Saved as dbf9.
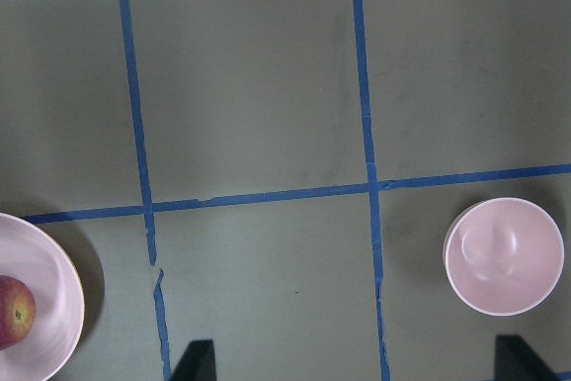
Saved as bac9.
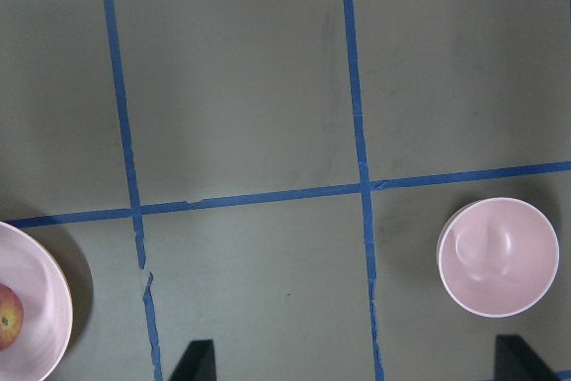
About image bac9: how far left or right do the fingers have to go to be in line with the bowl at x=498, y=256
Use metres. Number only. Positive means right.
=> 0.182
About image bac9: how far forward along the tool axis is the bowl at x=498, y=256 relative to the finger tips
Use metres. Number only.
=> 0.339
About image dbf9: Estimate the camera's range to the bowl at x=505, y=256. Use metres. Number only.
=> 0.507
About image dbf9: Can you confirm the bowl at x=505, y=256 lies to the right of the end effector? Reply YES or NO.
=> YES
